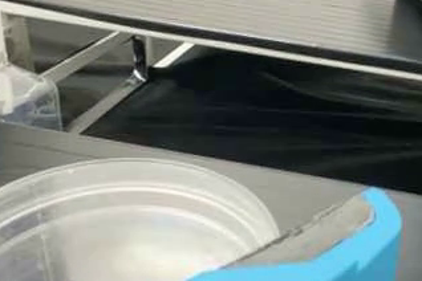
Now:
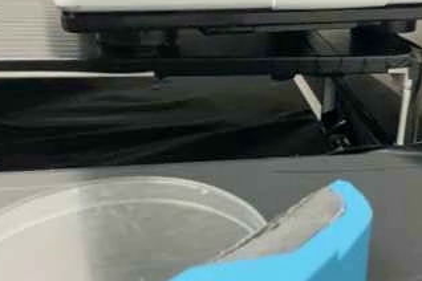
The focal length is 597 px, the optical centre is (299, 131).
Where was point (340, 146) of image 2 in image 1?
out of view
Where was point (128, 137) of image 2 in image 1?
[412, 128]
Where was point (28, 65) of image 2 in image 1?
[392, 64]
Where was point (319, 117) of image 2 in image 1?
out of view
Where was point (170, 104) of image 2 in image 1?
out of view
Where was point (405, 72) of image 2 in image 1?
out of view
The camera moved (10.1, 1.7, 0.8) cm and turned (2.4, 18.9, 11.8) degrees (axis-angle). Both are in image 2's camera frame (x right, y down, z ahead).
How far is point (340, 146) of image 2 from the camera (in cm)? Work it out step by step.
Match in image 1: out of view, so can't triangulate
Depth ≈ 69.8 cm
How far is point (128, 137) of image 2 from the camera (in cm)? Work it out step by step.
Match in image 1: (412, 128)
Lens distortion: small
Corrected for the turn = (412, 128) rotated by (-2.4, -18.9, -11.8) degrees = (214, 150)
Shift in x = 214 - 128 = 86 px
Pixels from centre = 214 - 299 = -85 px
Depth = (focal length * move right - pixels from centre * move ahead) / shift = (597 * 10.1 - (-85) * 0.8) / 86 = (6029.7 - (-68)) / 86 = 6097.7 / 86 = 70.9 cm
